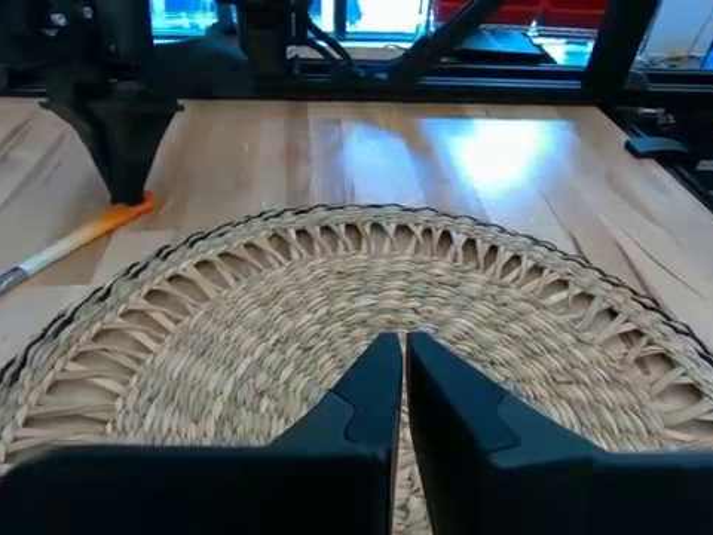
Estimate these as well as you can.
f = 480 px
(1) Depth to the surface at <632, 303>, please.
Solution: Depth: 291 millimetres.
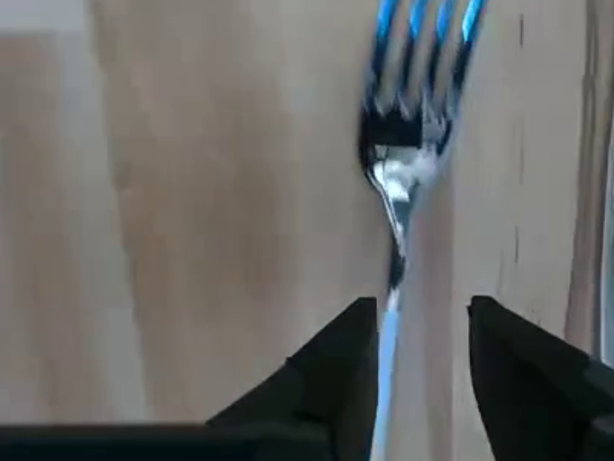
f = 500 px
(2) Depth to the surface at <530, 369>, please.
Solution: Depth: 68 millimetres.
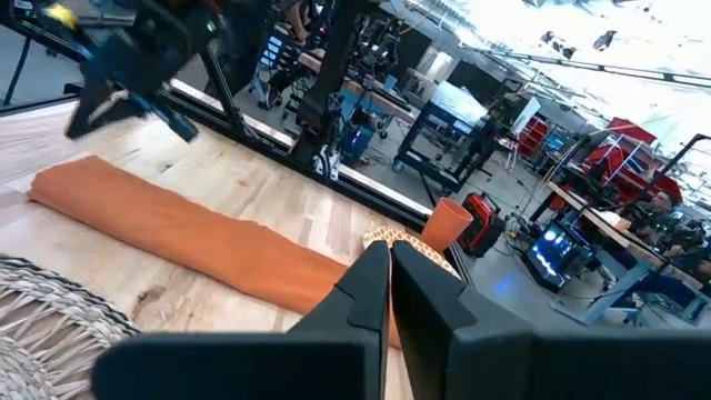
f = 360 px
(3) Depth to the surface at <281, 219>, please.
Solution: Depth: 574 millimetres.
